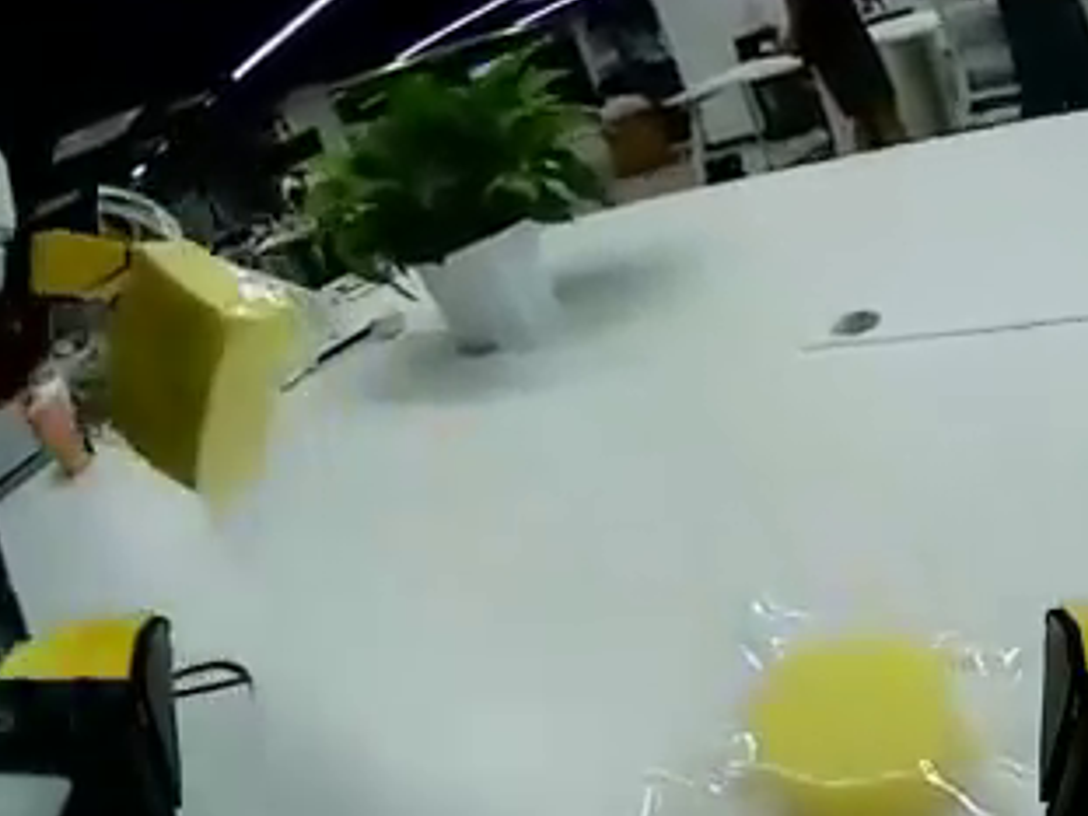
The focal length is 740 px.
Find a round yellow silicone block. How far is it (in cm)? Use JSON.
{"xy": [855, 740], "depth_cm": 20.1}
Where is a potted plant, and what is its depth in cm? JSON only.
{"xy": [463, 173], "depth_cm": 78.3}
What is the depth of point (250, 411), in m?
0.27
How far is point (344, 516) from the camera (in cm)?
59.0
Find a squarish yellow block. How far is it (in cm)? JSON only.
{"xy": [201, 365], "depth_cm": 24.8}
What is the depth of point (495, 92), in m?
0.80
